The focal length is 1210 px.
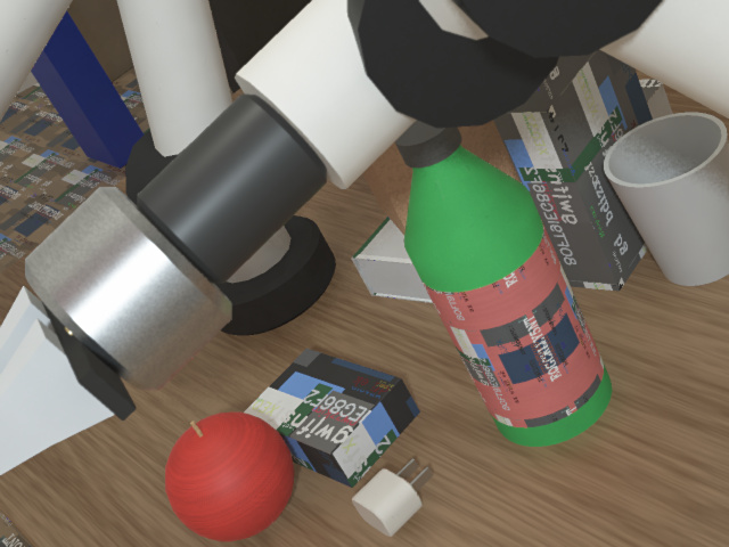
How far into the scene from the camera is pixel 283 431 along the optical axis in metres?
0.703

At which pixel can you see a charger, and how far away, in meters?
(391, 498), 0.634 meters

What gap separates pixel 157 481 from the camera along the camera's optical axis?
769 mm

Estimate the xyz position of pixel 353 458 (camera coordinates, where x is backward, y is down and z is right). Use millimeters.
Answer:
(-681, 104, -6)

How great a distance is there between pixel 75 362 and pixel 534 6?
17.2 cm

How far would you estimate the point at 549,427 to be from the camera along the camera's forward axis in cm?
63.7

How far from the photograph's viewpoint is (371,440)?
2.257 ft

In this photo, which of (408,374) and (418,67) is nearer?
(418,67)

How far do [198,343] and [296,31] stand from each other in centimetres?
10.8

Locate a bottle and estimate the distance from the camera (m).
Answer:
(500,291), 0.587 m

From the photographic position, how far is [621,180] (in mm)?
663

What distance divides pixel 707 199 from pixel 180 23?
1.151ft

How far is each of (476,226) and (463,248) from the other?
1.3 cm

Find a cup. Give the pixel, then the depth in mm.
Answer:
(681, 203), 652 mm

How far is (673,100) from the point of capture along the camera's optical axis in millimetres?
860

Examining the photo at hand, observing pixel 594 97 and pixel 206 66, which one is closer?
pixel 594 97

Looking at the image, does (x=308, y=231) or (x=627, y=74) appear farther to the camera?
(x=308, y=231)

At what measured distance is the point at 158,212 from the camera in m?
0.393

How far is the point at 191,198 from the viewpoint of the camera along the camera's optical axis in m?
0.392

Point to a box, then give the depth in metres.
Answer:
(336, 414), 0.694 metres

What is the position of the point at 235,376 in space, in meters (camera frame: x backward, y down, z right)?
(-0.824, 0.070, -0.088)
